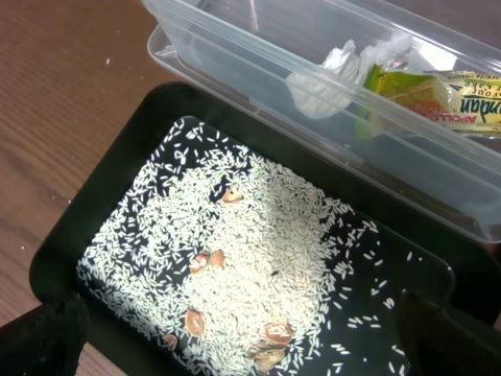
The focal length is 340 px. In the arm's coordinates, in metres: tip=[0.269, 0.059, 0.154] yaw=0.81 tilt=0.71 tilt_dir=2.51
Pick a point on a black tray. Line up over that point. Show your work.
Black tray: at (413, 233)
Spot straight below the gripper: (260, 287)
Gap right in the picture ≈ 0.109 m
Gap up in the picture ≈ 0.039 m
Picture right, in the arm's axes = (cos(yaw), sin(yaw)) = (cos(0.81), sin(0.81)) = (0.689, 0.724)
Picture up, in the arm's axes = (-sin(yaw), cos(yaw)) = (-0.724, 0.689)
Move = gap right × picture right + gap up × picture up = 0.109 × (0.689, 0.724) + 0.039 × (-0.724, 0.689) = (0.047, 0.106) m
Goal = tip + move = (0.269, 0.059) + (0.047, 0.106) = (0.316, 0.165) m
Distance to move = √(0.047² + 0.106²) = 0.116 m
Lined up before moving (within 0.02 m)? 0.116 ≥ 0.02, so no
